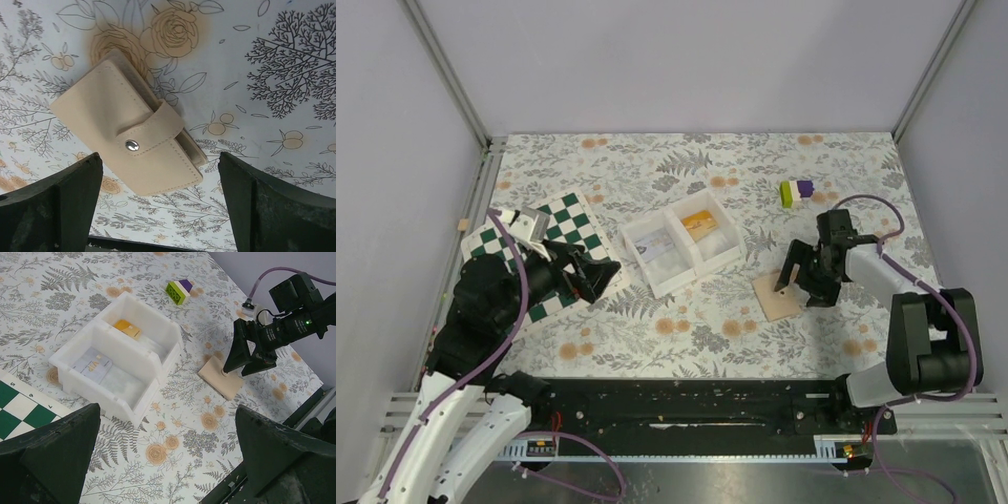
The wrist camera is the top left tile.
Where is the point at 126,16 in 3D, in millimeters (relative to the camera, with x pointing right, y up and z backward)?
(-23, 60, -124)

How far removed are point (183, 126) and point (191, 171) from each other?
0.033 meters

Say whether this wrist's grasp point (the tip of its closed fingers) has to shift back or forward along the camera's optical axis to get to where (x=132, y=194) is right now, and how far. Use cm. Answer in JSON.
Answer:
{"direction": "forward", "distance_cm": 8.3}

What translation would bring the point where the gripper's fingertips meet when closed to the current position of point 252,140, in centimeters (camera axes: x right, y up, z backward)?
(6.1, 1.0, -0.2)

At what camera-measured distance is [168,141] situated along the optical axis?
14.5cm

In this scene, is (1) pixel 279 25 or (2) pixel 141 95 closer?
(1) pixel 279 25

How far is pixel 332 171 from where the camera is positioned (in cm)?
14.9

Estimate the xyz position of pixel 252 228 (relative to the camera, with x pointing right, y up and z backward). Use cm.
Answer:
(3.5, -4.3, -9.5)

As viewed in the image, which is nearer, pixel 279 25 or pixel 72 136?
pixel 279 25

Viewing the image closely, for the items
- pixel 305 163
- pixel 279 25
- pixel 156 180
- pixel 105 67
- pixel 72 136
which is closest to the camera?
pixel 279 25

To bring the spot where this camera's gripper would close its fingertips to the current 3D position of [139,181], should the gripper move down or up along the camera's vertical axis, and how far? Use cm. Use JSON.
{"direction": "down", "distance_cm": 2.4}

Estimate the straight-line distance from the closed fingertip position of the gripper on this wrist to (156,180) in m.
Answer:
0.031

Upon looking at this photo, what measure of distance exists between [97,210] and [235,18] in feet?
0.845

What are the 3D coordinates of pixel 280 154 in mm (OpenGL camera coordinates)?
(75, -19, -152)

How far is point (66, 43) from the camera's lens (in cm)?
14.5

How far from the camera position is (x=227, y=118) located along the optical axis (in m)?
0.147

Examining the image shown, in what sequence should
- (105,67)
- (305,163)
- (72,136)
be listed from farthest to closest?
(72,136), (305,163), (105,67)

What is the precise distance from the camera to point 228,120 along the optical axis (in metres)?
0.147

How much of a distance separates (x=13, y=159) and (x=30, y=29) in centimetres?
17.7

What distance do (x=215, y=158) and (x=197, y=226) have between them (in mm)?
102

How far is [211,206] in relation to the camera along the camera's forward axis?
20.7cm

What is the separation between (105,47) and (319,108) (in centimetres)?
12.9

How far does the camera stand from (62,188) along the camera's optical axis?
8.8 cm

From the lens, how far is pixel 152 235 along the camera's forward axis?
27.7 centimetres

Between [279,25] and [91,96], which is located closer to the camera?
[279,25]

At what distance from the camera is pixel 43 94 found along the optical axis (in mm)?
179

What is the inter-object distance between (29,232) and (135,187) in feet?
0.404
